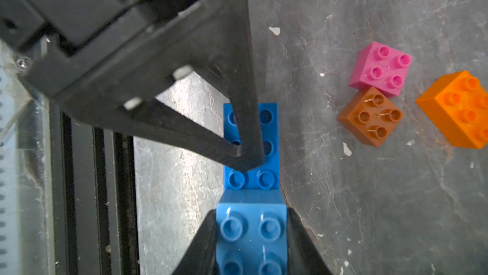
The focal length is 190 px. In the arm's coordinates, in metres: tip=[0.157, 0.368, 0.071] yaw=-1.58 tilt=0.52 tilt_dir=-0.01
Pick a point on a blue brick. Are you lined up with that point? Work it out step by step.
Blue brick: pixel (252, 249)
Spot straight below the gripper: (251, 218)
Gap right in the picture ≈ 0.000 m
Gap up in the picture ≈ -0.004 m
Picture right, in the arm's axes = (cos(yaw), sin(yaw)) = (cos(-1.58), sin(-1.58)) = (-0.009, -1.000)
Picture up, in the arm's axes = (-sin(yaw), cos(yaw)) = (1.000, -0.009)
Move = gap right × picture right + gap up × picture up = 0.000 × (-0.009, -1.000) + (-0.004) × (1.000, -0.009) = (-0.004, 0.000) m
Goal = tip + move = (0.157, 0.368) + (-0.004, 0.000) = (0.153, 0.368) m
Length of the move = √((-0.004)² + 0.000²) = 0.004 m
Lined up (within 0.02 m)? 0.004 < 0.02, so yes
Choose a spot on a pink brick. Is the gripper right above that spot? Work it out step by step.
Pink brick: pixel (382, 63)
Spot straight below the gripper: (251, 218)
Gap right in the picture ≈ 0.101 m
Gap up in the picture ≈ 0.090 m
Picture right, in the arm's axes = (cos(yaw), sin(yaw)) = (cos(-1.58), sin(-1.58)) = (-0.009, -1.000)
Picture up, in the arm's axes = (-sin(yaw), cos(yaw)) = (1.000, -0.009)
Move = gap right × picture right + gap up × picture up = 0.101 × (-0.009, -1.000) + 0.090 × (1.000, -0.009) = (0.089, -0.102) m
Goal = tip + move = (0.157, 0.368) + (0.089, -0.102) = (0.246, 0.266) m
Length of the move = √(0.089² + (-0.102)²) = 0.135 m
Lined up (within 0.02 m)? 0.135 ≥ 0.02, so no
